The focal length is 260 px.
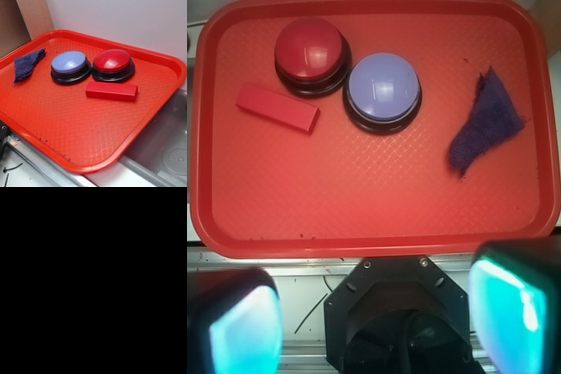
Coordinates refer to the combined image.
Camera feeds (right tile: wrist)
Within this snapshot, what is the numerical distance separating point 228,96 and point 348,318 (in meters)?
0.281

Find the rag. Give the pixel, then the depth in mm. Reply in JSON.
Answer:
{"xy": [486, 120], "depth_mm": 281}

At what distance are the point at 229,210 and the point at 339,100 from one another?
0.177 meters

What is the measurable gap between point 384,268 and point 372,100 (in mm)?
175

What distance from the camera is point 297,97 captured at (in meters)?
0.297

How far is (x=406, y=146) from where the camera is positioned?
29.3cm

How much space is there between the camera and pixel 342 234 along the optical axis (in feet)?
0.939

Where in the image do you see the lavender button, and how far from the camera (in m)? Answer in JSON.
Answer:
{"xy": [382, 89], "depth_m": 0.264}

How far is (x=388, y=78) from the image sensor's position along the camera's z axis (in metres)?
0.264

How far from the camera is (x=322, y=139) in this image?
0.293 metres

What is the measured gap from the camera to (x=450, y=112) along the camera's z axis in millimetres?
297

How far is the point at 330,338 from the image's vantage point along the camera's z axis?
25.4 centimetres

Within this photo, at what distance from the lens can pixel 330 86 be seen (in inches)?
11.39

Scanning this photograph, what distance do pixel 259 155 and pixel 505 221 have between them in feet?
0.956

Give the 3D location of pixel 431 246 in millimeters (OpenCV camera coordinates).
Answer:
(62, 64, 274)

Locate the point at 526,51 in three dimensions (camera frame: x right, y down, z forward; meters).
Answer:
(0.189, -0.169, 0.302)
